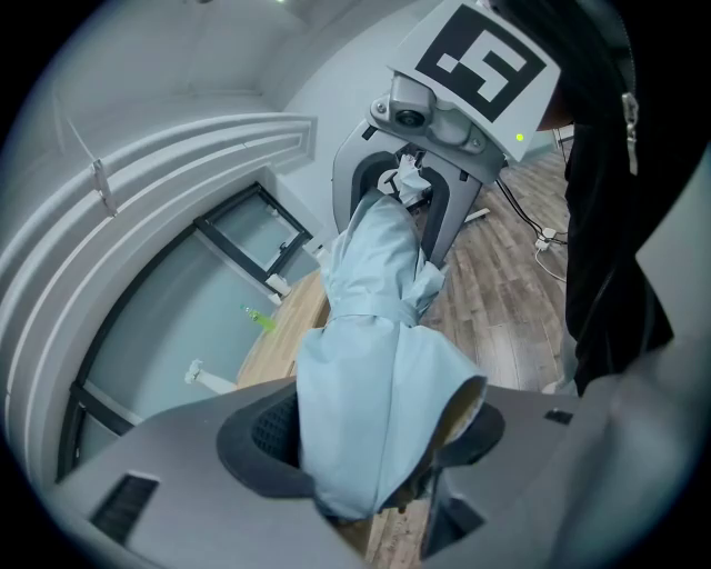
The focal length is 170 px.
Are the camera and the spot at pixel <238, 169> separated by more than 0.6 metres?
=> yep
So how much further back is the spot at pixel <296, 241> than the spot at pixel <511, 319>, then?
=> around 1.20 metres
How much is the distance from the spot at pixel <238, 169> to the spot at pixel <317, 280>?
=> around 1.55 metres
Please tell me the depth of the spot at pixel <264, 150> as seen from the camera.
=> around 1.52 metres
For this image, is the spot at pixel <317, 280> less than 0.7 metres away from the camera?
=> nope
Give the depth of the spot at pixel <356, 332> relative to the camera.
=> around 0.10 metres
